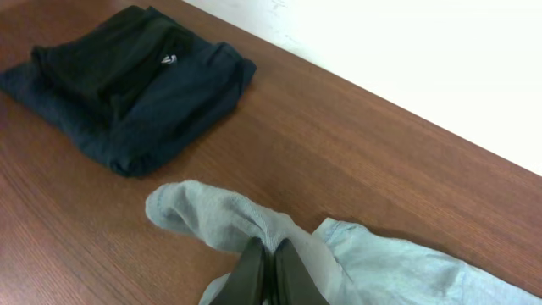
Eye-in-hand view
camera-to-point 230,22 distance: 0.525 meters
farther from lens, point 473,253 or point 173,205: Point 473,253
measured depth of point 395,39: 0.349 meters
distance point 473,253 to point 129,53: 0.475 meters
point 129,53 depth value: 0.364 meters
